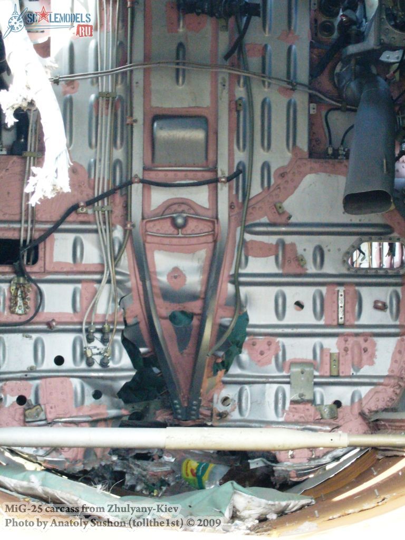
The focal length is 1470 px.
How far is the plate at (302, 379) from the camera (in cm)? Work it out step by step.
Endpoints: (302, 362), (302, 402)
True size ≈ 9.9 cm
Size in pixels = 402 − 362 = 40 px
Depth = focal length × true size ÷ size in pixels = 1470 × 9.9 ÷ 40 = 363.8 cm
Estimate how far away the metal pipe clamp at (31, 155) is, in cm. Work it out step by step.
Endpoints: (22, 153), (42, 155)
True size ≈ 4.9 cm
Size in pixels = √((42 − 22)² + (155 − 153)²) = 20 px
Depth = focal length × true size ÷ size in pixels = 1470 × 4.9 ÷ 20 = 360.2 cm
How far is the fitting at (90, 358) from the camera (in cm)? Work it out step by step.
Endpoints: (88, 346), (90, 367)
True size ≈ 5.0 cm
Size in pixels = √((90 − 88)² + (367 − 346)²) = 21 px
Depth = focal length × true size ÷ size in pixels = 1470 × 5.0 ÷ 21 = 350.0 cm
